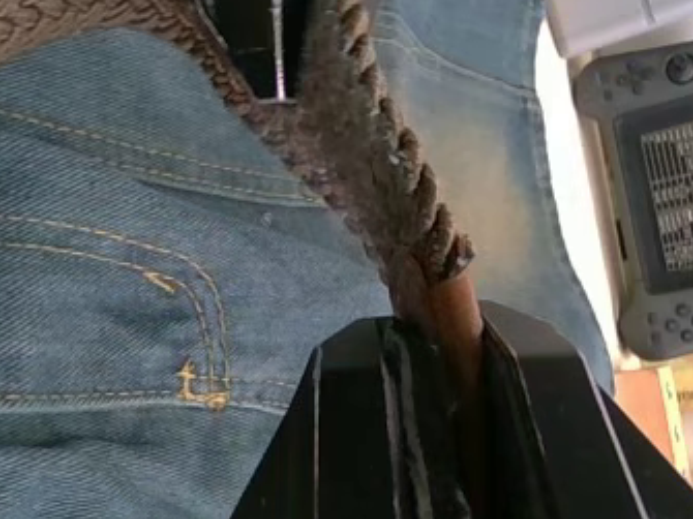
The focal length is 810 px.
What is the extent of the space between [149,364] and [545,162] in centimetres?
35.5

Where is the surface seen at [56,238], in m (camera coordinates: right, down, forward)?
(-0.069, -0.005, 0.196)

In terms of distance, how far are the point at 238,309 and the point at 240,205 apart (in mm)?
41

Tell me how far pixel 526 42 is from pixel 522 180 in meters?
0.101

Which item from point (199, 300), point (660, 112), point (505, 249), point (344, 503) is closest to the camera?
point (344, 503)

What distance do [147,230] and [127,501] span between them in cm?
6.9

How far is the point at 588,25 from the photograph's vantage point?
0.587 metres

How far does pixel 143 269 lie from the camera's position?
0.212 metres

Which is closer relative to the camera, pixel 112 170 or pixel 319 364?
pixel 319 364

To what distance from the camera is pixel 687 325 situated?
1.892 ft

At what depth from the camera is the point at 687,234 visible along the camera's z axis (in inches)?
23.02

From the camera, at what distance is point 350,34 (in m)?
0.103

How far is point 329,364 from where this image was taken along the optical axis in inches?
2.98

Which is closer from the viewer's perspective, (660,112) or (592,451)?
(592,451)

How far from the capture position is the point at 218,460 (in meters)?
0.219

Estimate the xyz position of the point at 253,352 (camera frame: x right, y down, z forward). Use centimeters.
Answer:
(-2.7, 2.7, 23.4)

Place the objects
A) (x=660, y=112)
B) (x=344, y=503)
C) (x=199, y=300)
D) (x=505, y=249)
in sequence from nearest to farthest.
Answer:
(x=344, y=503) → (x=199, y=300) → (x=505, y=249) → (x=660, y=112)

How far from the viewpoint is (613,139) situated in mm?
607

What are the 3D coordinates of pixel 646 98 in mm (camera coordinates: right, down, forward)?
(222, -119, 597)

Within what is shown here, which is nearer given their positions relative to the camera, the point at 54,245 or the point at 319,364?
the point at 319,364

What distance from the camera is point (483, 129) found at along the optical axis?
0.441 meters

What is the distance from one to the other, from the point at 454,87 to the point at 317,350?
362 mm

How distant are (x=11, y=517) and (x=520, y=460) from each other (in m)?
0.138
